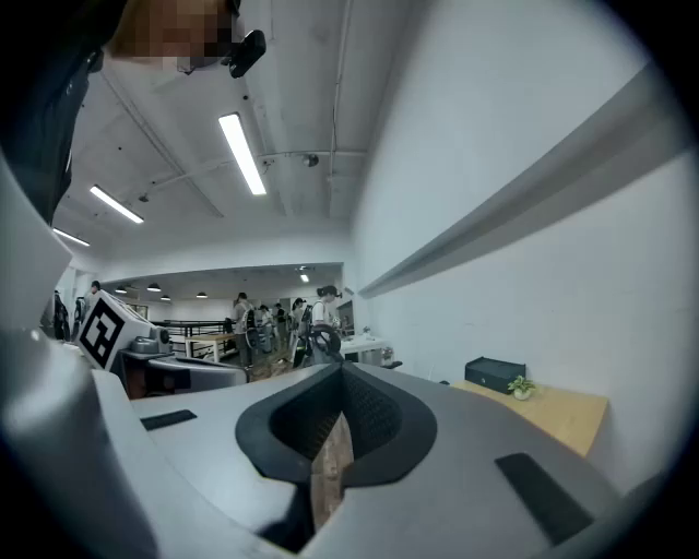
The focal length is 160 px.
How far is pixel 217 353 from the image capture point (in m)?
2.258

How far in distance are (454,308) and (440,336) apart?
24.9 centimetres

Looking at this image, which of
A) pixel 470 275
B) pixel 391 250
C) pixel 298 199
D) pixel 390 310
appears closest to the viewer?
pixel 470 275

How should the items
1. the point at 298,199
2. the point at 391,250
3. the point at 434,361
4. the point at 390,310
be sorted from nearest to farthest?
the point at 434,361 → the point at 391,250 → the point at 390,310 → the point at 298,199

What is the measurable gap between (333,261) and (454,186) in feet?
7.907

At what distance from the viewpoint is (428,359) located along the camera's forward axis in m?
1.139

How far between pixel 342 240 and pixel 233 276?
3.799 m

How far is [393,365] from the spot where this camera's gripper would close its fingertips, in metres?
1.401

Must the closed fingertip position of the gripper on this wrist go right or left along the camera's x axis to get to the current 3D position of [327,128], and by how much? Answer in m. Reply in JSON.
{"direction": "left", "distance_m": 0.250}

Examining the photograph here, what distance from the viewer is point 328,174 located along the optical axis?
2110 mm

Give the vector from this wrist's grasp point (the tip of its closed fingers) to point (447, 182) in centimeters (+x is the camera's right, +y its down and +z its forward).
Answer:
(50.6, -54.1, 59.8)

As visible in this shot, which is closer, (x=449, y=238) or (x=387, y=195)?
(x=449, y=238)

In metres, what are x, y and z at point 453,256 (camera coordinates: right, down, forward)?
(0.640, -0.137, 0.914)

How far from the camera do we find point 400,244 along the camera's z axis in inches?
49.68

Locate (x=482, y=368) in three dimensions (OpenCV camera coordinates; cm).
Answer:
(59.4, 40.5, 56.8)

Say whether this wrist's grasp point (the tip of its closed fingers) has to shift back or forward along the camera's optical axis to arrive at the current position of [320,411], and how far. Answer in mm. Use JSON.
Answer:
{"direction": "back", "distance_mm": 24}

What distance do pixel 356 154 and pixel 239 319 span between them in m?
3.825

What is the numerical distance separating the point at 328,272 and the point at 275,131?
12.080ft

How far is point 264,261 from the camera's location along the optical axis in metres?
2.757

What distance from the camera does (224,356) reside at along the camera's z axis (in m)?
3.152

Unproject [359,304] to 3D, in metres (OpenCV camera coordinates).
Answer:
(0.178, 0.449, 2.835)

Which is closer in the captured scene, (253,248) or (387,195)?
(387,195)

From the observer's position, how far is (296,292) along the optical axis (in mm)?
4695

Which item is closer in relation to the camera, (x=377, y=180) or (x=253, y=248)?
(x=377, y=180)

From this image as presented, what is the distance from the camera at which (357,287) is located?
2.734 m

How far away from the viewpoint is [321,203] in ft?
9.598

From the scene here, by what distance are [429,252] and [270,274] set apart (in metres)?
4.675
